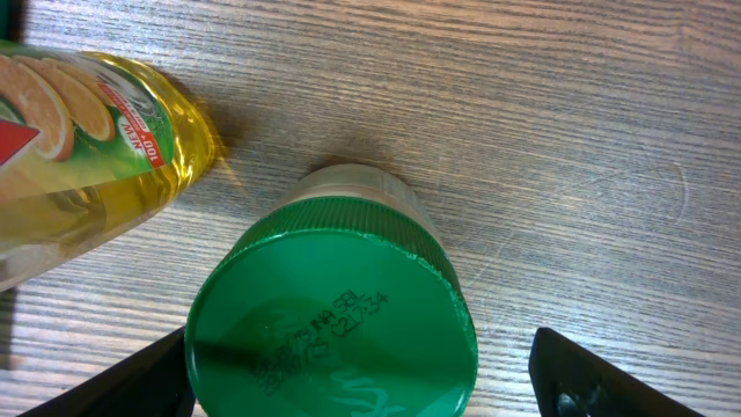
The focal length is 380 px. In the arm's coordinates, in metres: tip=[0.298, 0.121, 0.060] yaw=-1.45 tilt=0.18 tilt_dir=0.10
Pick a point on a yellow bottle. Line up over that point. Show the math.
Yellow bottle: pixel (107, 137)
Going straight down, the gripper lands at: (366, 345)
Error right in the image ≈ -0.069 m
Error up in the image ≈ 0.050 m
Image right, in the arm's axes = (cos(yaw), sin(yaw)) = (cos(-1.45), sin(-1.45)) = (0.121, -0.993)
Image up, in the arm's axes = (-sin(yaw), cos(yaw)) = (0.993, 0.121)
Move = error right * image right + error up * image up = -0.069 * (0.121, -0.993) + 0.050 * (0.993, 0.121) = (0.041, 0.075) m
Goal = tip + move = (0.298, 0.121) + (0.041, 0.075) = (0.339, 0.196) m
Distance to move = sqrt(0.041^2 + 0.075^2) = 0.085 m
Already lined up (within 0.02 m)? 0.085 >= 0.02, so no
